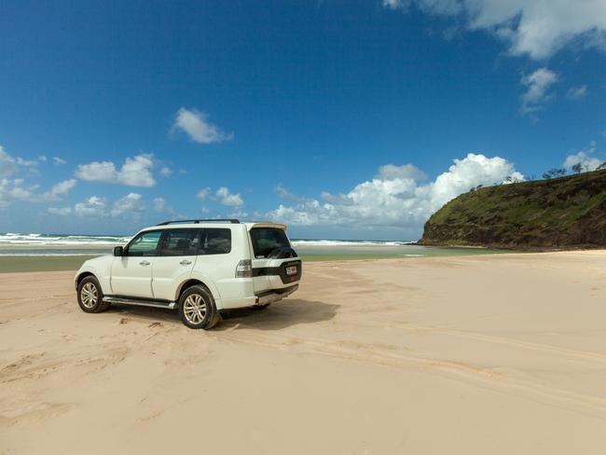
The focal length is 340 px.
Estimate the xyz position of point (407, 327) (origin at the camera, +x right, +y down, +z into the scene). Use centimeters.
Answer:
(204, 195, 668)

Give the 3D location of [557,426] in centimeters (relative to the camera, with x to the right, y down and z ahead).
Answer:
(227, 178, 308)

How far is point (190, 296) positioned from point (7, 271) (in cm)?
1401

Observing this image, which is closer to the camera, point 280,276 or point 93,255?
point 280,276

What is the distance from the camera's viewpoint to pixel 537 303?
346 inches

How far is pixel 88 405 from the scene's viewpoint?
3.50 m

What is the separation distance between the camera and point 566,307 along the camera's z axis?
8227mm

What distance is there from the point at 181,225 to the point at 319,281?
24.2 ft

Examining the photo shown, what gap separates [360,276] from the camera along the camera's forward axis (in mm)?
14758

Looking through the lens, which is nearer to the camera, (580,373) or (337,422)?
(337,422)

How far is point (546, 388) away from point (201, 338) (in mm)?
4840

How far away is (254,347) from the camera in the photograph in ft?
18.0

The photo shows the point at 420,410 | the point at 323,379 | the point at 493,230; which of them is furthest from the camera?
the point at 493,230

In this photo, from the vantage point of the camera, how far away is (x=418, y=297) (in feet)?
32.3

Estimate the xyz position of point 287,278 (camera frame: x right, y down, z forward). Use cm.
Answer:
(-31, 101, 686)

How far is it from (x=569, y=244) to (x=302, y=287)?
181ft

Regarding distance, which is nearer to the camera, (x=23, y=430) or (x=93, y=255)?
(x=23, y=430)

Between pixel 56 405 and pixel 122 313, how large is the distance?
4.62 m

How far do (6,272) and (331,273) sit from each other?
1415cm

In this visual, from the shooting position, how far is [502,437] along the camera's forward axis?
115 inches

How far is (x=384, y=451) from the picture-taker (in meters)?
2.73

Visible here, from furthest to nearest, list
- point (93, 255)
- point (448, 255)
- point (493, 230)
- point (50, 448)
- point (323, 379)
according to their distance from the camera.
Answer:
point (493, 230)
point (448, 255)
point (93, 255)
point (323, 379)
point (50, 448)

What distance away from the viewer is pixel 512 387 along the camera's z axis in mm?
3932
